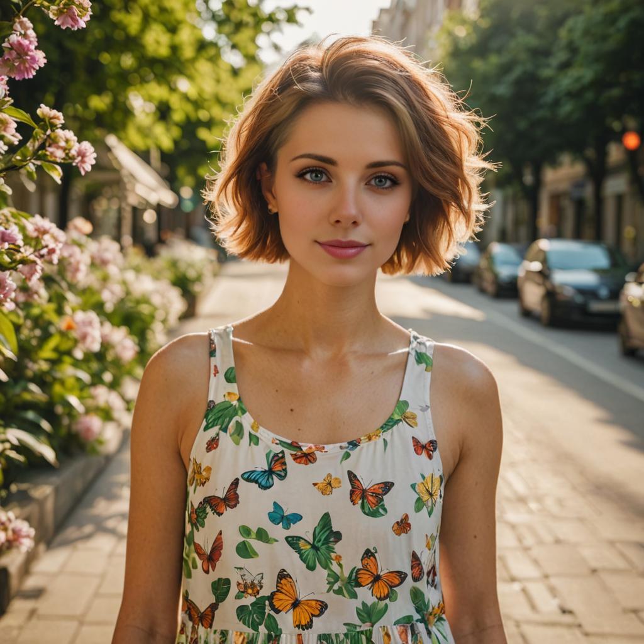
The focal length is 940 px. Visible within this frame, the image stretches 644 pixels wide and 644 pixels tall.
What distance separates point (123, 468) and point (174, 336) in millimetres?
7564

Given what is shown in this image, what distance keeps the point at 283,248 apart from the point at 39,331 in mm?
3871

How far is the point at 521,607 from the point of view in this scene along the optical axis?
4.43 meters

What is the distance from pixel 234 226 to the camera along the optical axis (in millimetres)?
2266

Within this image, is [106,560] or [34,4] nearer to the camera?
[34,4]

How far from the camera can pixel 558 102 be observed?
27078 mm

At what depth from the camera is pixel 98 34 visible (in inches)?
342

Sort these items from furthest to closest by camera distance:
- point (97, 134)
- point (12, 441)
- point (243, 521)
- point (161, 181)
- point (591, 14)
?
point (161, 181) > point (591, 14) > point (97, 134) > point (12, 441) > point (243, 521)

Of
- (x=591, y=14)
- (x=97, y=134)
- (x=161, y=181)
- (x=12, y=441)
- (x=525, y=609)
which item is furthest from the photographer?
(x=161, y=181)

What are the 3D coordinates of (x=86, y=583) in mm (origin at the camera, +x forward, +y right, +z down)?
(4652, -1167, 1298)

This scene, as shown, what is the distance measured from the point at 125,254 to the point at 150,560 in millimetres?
15724

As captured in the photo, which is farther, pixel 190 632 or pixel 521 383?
pixel 521 383

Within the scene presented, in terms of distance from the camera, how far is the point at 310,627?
1.76 m

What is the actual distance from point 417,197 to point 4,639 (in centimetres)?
292

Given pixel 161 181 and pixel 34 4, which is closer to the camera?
pixel 34 4

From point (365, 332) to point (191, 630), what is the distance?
27.8 inches

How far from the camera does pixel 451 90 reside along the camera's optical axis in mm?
2334

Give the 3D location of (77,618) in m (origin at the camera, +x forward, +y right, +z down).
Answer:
(4.25, -1.10, 1.34)

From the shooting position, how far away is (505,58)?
2930 centimetres

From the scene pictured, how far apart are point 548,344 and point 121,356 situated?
9.28 m

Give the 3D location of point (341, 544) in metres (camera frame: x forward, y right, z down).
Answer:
(1.79, 0.04, 0.42)

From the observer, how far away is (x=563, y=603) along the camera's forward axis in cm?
449

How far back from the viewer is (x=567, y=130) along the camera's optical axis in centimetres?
2711
